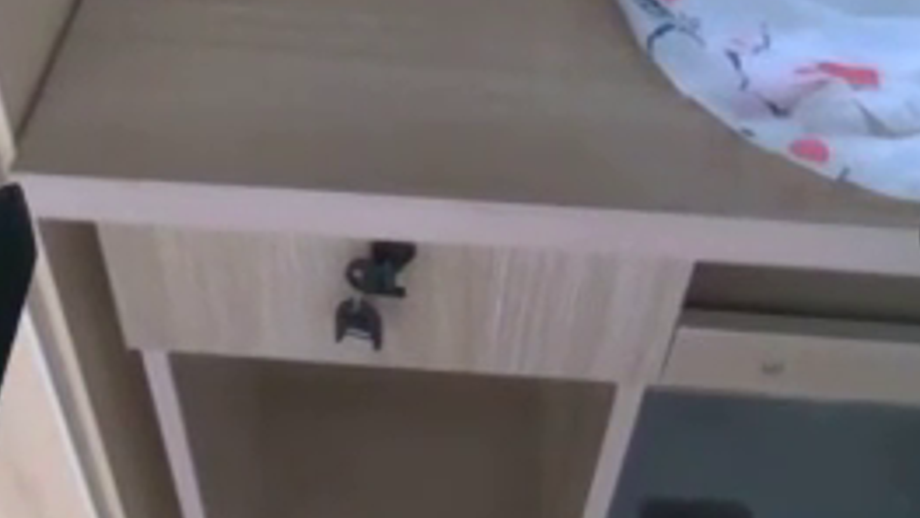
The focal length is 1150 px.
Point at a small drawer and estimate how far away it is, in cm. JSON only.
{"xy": [519, 313], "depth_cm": 58.2}
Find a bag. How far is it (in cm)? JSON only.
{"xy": [883, 75], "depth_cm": 50.0}
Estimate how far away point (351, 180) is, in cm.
51.9
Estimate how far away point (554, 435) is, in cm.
94.5
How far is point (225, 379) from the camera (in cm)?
81.3
